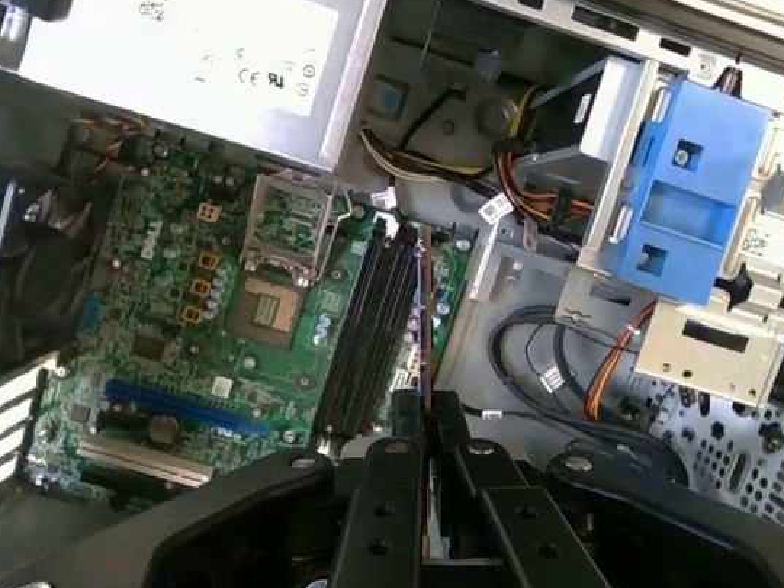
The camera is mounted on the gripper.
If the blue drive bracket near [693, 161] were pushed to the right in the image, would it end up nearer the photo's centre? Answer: no
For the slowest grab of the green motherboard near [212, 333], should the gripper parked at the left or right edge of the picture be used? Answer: right
